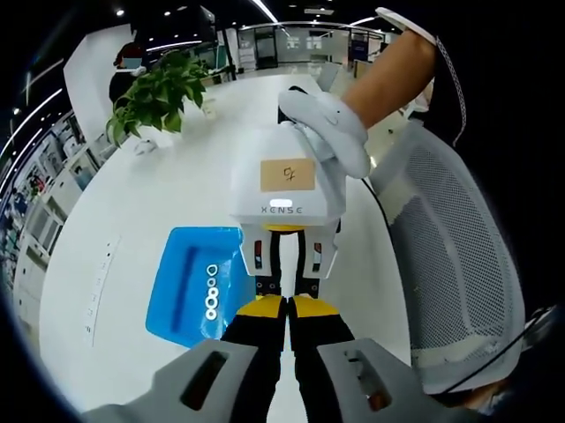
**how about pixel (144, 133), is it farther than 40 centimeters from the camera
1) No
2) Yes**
2) Yes

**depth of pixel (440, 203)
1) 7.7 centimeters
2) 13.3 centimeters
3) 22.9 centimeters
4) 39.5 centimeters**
3) 22.9 centimeters

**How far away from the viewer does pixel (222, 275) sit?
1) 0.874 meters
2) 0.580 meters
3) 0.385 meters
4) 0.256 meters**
4) 0.256 meters

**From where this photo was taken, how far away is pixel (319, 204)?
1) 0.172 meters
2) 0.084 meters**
2) 0.084 meters

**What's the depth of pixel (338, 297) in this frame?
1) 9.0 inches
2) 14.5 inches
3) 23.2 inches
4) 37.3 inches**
1) 9.0 inches

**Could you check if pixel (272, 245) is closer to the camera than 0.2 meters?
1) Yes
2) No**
1) Yes

